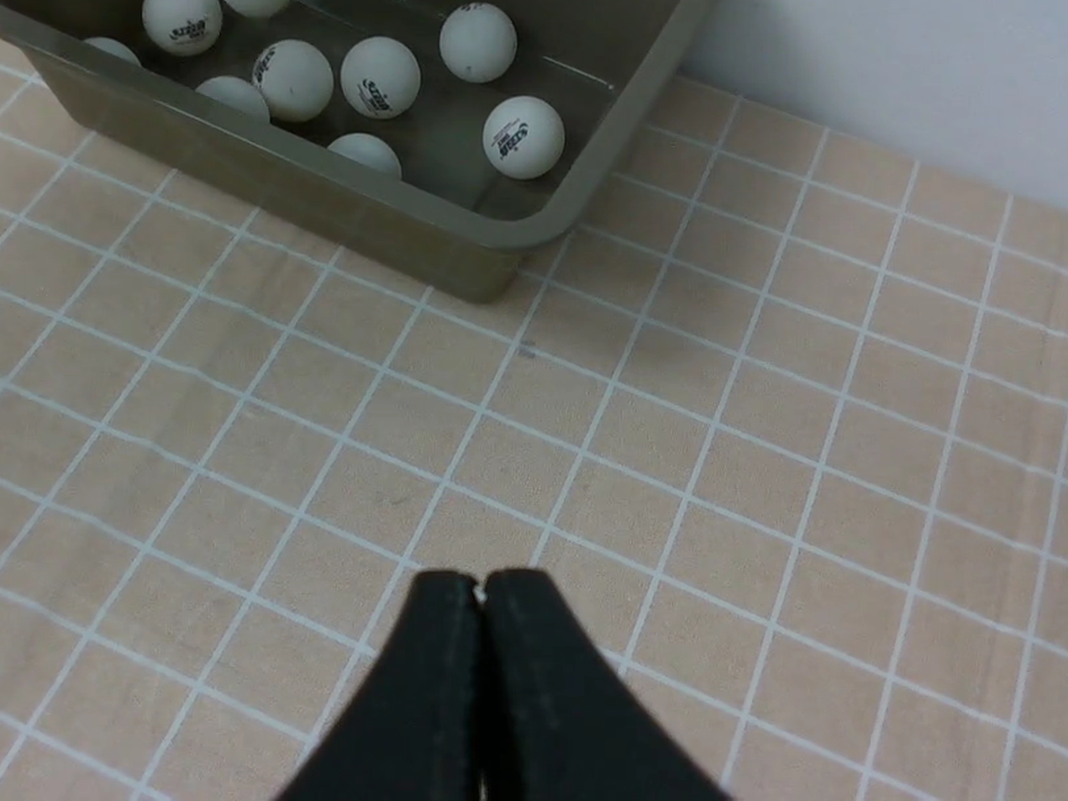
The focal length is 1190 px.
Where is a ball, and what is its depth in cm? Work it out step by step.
Location: (476, 36)
Endpoints: (478, 3), (478, 82)
Apparent size = 82 - 3 = 79 px
Real size ≈ 3.9 cm
Depth = focal length · real size / apparent size = 1190 · 3.9 / 79 = 58.7 cm
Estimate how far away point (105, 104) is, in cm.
55.5
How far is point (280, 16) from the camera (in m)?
0.650
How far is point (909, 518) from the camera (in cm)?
50.5
